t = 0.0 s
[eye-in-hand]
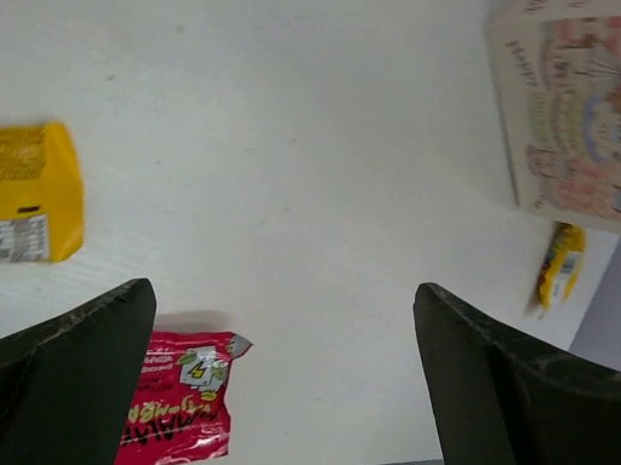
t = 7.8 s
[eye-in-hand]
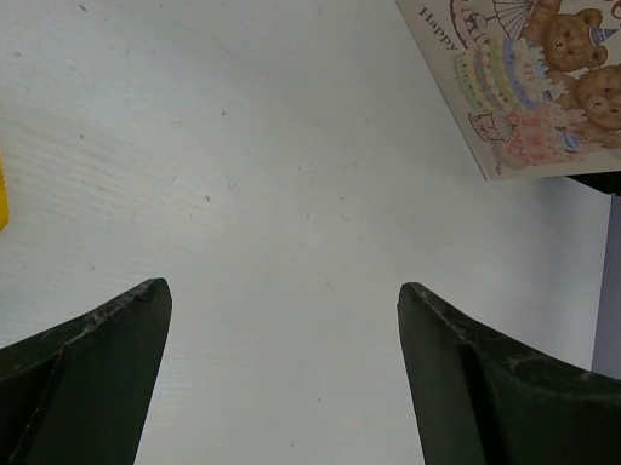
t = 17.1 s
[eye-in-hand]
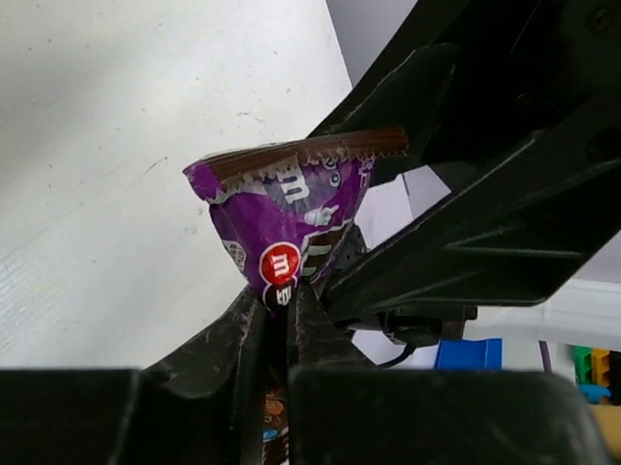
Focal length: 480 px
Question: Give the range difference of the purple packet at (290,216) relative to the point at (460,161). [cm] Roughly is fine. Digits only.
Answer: -6

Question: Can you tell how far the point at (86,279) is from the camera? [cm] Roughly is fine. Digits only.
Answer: 27

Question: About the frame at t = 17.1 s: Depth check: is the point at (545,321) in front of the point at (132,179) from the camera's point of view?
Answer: no

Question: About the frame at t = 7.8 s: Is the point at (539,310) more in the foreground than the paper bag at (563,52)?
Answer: no

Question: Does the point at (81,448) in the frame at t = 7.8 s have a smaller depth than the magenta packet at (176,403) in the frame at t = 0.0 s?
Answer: yes

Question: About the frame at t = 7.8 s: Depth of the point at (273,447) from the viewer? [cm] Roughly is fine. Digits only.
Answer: 33

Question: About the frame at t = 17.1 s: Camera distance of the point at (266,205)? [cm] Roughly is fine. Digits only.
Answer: 12

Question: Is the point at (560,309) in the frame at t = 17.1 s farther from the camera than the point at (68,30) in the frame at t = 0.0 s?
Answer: yes

